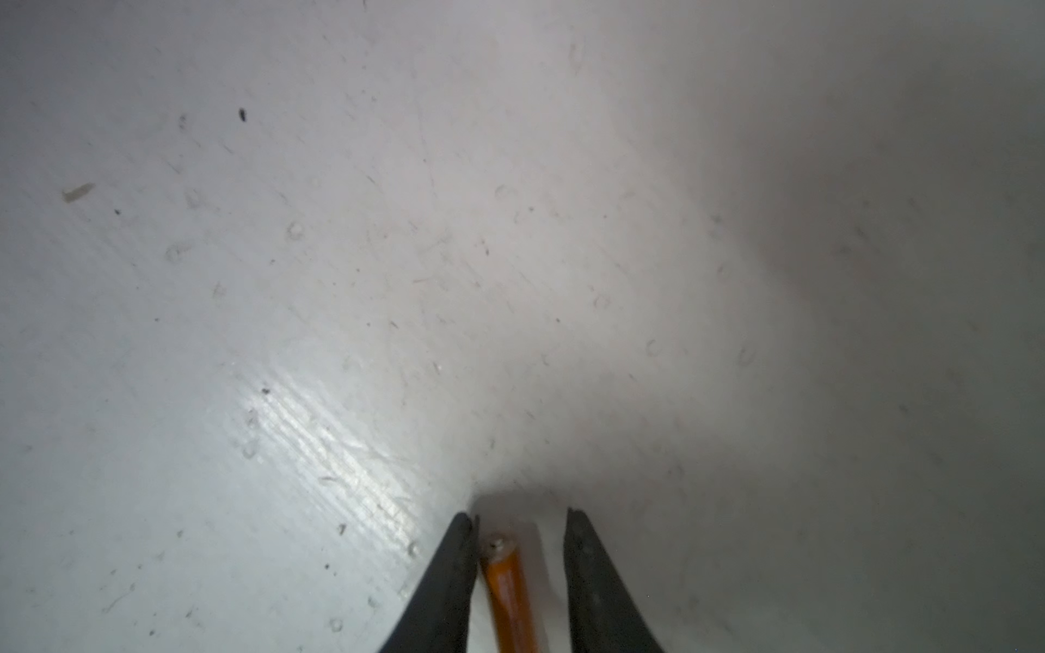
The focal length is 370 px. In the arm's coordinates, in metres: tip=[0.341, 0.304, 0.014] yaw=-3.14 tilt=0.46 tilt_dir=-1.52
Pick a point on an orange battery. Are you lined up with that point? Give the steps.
Orange battery: pixel (498, 552)
Spot straight below the gripper: (517, 521)
Offset right in the picture ≈ -0.004 m
Offset up in the picture ≈ -0.007 m
Picture right, in the arm's axes = (cos(yaw), sin(yaw)) = (cos(-3.14), sin(-3.14)) = (-1.000, -0.002)
Picture up, in the arm's axes = (-sin(yaw), cos(yaw)) = (0.002, -1.000)
Move = offset right · picture right + offset up · picture up = -0.004 · (-1.000, -0.002) + (-0.007) · (0.002, -1.000) = (0.004, 0.007) m
Goal = tip + move = (0.341, 0.304) + (0.004, 0.007) = (0.345, 0.311) m
Distance to move = √(0.004² + 0.007²) = 0.008 m
Lined up (within 0.02 m)? 0.008 < 0.02, so yes
